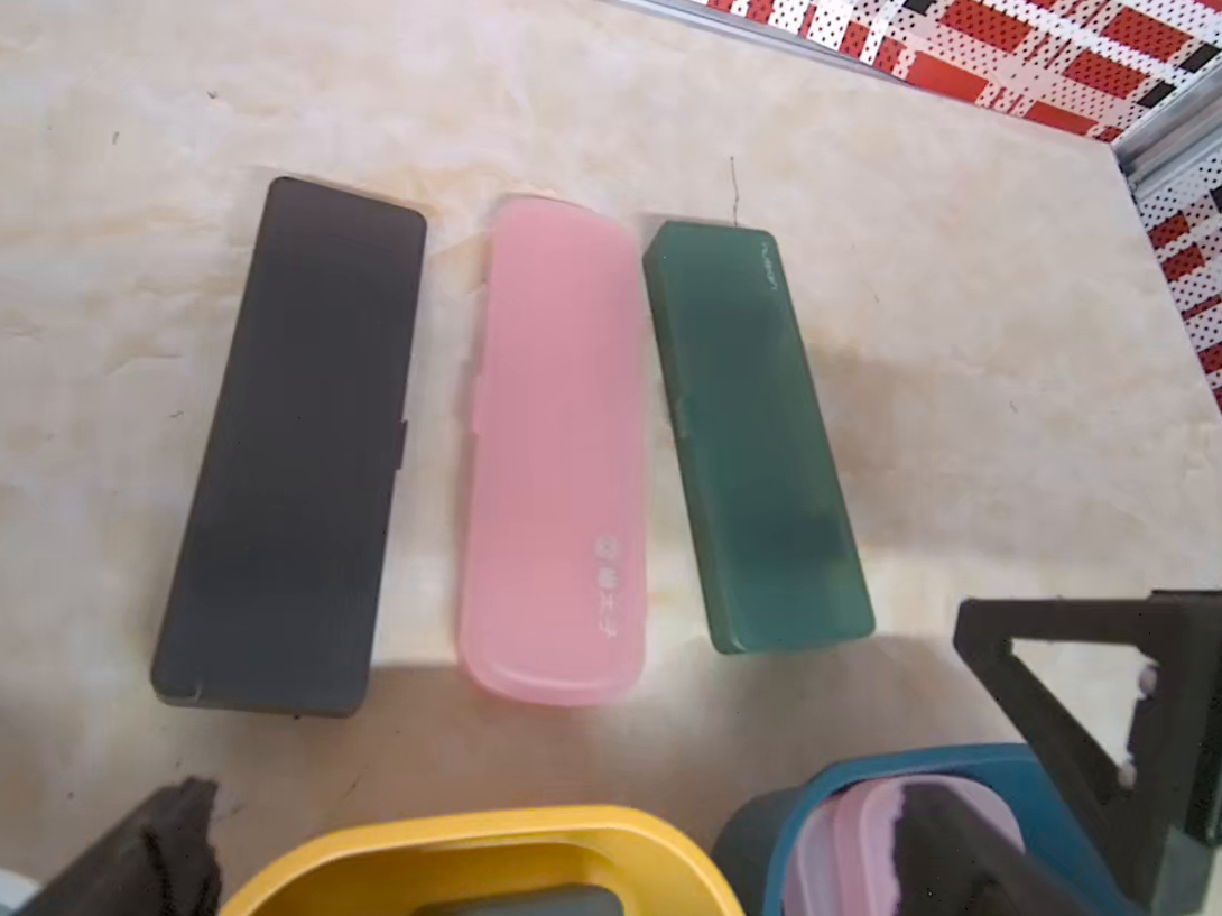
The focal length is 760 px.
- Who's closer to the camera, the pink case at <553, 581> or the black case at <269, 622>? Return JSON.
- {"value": "black case"}
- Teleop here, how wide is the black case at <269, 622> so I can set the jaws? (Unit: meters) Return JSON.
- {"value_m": 0.066}
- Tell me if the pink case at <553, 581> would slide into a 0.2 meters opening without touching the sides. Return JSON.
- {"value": true}
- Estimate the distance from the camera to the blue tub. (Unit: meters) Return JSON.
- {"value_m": 0.254}
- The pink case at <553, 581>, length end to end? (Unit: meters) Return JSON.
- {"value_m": 0.215}
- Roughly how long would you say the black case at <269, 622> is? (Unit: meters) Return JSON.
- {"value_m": 0.192}
